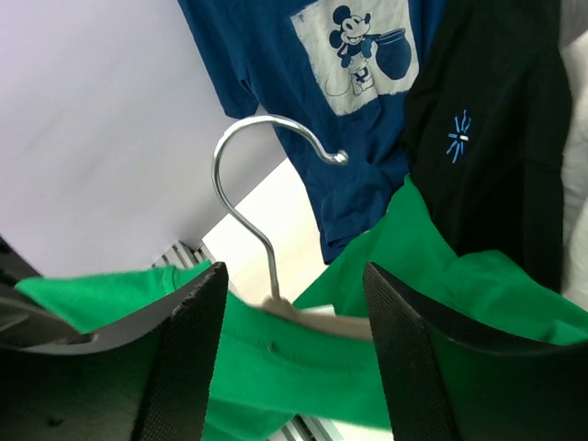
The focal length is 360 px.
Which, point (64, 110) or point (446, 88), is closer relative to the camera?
point (446, 88)

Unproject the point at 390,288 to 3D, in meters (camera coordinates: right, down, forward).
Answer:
(0.029, 0.020, 0.113)

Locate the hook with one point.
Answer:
(217, 170)

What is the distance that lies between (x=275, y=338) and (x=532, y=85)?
0.21m

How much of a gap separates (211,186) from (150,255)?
195 millimetres

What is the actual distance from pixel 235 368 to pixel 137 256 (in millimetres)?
628

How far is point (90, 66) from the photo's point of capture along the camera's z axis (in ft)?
1.67

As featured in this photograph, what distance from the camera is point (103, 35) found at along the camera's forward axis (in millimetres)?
497

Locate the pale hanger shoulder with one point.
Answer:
[344,323]

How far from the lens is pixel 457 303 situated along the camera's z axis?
33.8cm

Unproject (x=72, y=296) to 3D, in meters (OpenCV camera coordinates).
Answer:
(-0.121, 0.039, 0.191)

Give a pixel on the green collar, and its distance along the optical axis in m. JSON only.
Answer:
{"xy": [303, 363], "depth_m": 0.164}

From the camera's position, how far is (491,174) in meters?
0.28

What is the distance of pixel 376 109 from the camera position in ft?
2.04

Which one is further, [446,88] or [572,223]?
[446,88]

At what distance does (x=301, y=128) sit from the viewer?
634mm

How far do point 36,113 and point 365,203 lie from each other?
501 millimetres

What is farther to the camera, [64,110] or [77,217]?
[77,217]

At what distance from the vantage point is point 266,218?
2.265 ft

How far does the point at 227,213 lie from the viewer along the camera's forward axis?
752mm
